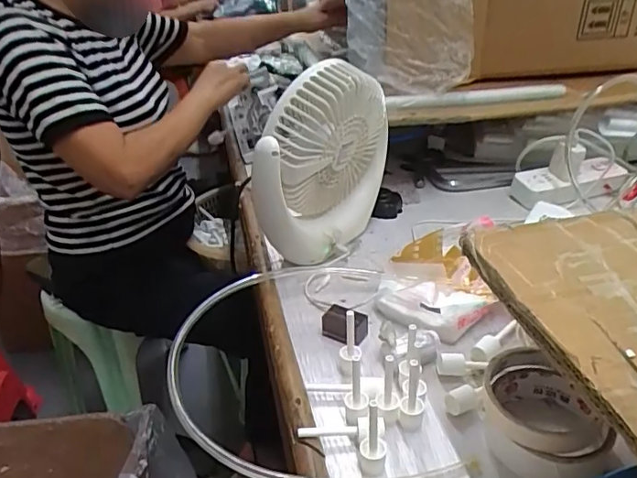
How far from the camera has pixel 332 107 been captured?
0.524 metres

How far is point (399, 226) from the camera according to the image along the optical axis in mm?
697

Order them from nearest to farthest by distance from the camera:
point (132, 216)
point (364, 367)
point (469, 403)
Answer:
point (469, 403) < point (364, 367) < point (132, 216)

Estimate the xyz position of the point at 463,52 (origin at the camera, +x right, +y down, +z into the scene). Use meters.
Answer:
(0.193, -0.247, 0.693)

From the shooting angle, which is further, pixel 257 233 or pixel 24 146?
pixel 24 146

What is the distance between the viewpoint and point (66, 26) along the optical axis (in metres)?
0.767

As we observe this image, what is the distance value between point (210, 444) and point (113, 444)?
1.637 feet

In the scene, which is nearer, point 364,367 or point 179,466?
point 364,367

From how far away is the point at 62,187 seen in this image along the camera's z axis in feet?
2.760

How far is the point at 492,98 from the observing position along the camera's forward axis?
704 mm

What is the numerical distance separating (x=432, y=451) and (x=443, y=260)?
20.4 cm

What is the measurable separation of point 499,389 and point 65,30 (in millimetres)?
738

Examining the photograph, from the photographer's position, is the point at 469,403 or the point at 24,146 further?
the point at 24,146

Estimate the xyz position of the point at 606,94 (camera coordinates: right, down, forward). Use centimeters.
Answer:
(40.2, -20.1, 72.5)

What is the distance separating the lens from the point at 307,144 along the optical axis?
1.731 ft

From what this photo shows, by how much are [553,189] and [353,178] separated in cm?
27.4

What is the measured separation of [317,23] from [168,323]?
0.612 meters

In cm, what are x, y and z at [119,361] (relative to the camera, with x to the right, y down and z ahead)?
(-40.0, 24.6, 107.0)

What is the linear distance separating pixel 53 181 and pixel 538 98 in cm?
73.9

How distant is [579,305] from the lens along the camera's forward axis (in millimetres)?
302

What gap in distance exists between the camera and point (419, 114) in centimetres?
69.6

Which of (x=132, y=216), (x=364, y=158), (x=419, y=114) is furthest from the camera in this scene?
(x=132, y=216)

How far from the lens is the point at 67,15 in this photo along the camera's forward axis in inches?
30.87
